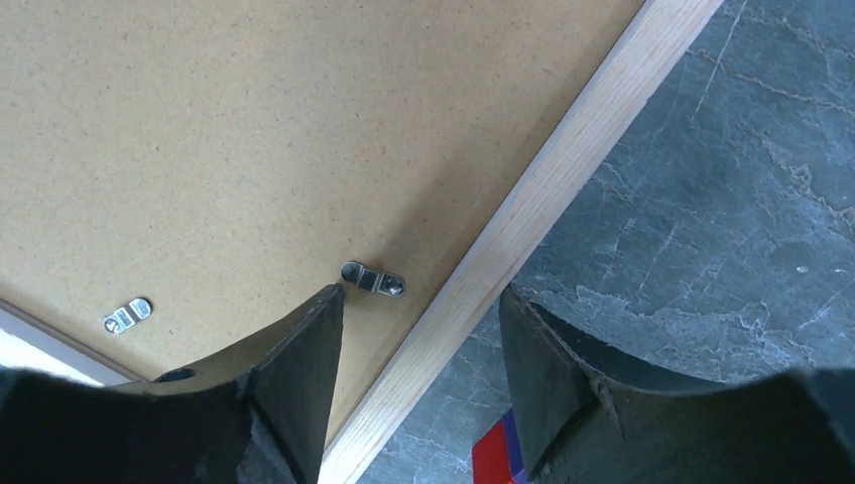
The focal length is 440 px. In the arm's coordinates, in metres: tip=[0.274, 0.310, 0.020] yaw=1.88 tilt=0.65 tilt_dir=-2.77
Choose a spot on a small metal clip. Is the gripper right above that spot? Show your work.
Small metal clip: pixel (372, 281)
Going straight down, the gripper lands at: (420, 291)
Offset right in the picture ≈ -0.016 m
Offset up in the picture ≈ 0.004 m
Picture right, in the arm's axes = (cos(yaw), sin(yaw)) = (cos(1.88), sin(1.88)) = (-0.304, 0.953)
Picture up, in the arm's axes = (-sin(yaw), cos(yaw)) = (-0.953, -0.304)
Move = offset right × picture right + offset up × picture up = -0.016 × (-0.304, 0.953) + 0.004 × (-0.953, -0.304) = (0.001, -0.016) m
Target = tip + move = (0.274, 0.310) + (0.001, -0.016) = (0.275, 0.294) m
Distance to move = √(0.001² + (-0.016)²) = 0.016 m
Lined up (within 0.02 m)? 0.016 < 0.02, so yes
